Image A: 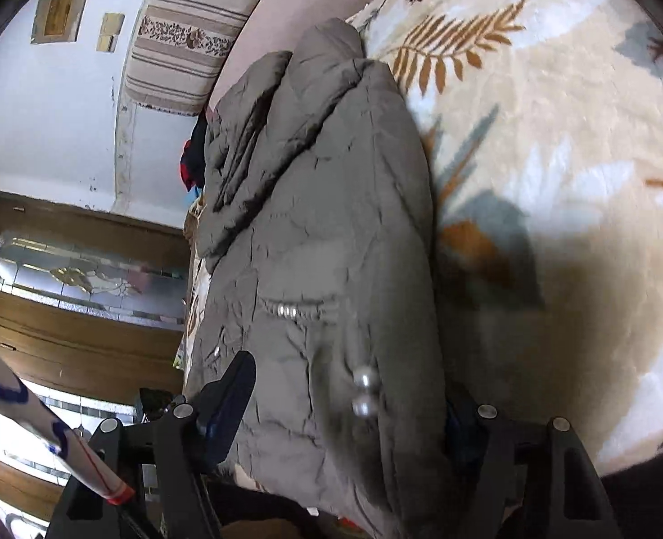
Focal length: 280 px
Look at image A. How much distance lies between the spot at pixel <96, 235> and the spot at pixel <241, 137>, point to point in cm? About 141.4 cm.
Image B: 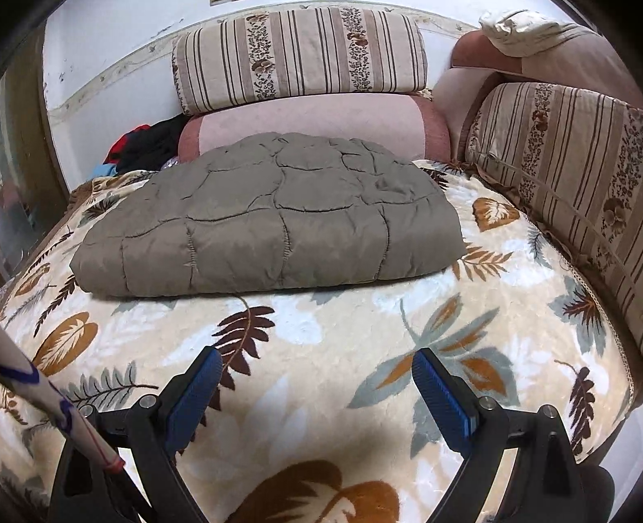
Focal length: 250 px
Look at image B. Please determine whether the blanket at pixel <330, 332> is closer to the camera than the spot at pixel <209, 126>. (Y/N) Y.
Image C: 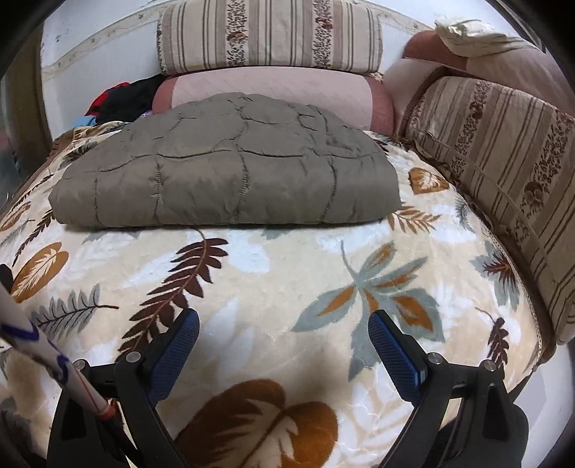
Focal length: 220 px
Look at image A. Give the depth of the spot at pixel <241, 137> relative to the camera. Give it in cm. About 31.9 cm.
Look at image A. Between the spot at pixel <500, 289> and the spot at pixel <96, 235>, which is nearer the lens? The spot at pixel <500, 289>.
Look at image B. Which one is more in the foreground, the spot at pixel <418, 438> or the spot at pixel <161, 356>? The spot at pixel <418, 438>.
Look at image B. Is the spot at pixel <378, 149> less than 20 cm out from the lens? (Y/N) N.
